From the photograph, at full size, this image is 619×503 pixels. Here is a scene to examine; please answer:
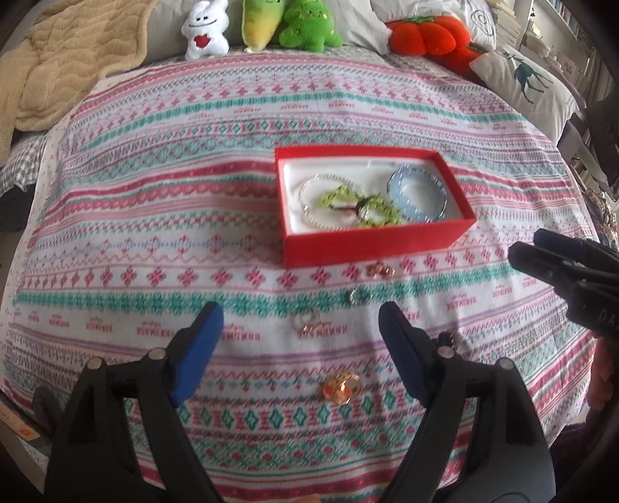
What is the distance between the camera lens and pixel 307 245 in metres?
0.17

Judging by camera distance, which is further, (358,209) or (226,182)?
(226,182)

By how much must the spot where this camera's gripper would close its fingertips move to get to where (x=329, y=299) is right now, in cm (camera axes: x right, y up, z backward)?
(2.5, -1.1, -6.1)

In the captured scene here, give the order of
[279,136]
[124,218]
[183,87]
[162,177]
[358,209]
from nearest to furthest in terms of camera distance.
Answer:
[358,209], [124,218], [162,177], [279,136], [183,87]

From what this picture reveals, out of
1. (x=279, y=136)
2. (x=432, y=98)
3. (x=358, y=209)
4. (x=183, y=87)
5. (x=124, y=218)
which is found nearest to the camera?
(x=358, y=209)

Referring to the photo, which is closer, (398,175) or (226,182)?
(398,175)

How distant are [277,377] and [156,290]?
117mm

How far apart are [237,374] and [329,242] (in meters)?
0.12

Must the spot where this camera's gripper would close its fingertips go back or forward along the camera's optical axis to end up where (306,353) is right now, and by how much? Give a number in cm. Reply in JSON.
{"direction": "forward", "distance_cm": 4.0}

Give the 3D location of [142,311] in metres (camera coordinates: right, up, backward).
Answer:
(-0.129, -0.056, -0.160)

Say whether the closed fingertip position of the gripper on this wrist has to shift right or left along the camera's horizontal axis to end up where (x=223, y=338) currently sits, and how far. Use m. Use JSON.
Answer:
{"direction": "left", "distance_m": 0.057}

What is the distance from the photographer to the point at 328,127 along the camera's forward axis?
0.27m

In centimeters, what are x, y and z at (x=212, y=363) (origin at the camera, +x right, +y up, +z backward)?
(-6.6, -9.1, -15.7)

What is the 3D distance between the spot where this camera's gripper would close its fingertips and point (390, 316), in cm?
5.1

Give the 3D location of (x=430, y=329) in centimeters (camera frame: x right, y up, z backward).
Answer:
(11.9, -7.8, -18.3)

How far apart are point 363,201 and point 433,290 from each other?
11.1 centimetres

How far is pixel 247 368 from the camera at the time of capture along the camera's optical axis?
15.6 centimetres

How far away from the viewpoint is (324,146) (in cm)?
20.3

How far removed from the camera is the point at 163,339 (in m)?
0.16

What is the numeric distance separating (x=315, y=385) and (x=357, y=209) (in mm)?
141

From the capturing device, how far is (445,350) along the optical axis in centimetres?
7.1

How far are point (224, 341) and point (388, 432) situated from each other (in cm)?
14.8

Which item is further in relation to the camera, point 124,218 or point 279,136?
point 279,136

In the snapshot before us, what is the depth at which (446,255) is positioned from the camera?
21.8 cm

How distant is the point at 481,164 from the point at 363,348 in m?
0.36

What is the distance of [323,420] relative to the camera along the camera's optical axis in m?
0.14

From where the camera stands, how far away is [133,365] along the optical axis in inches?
2.37
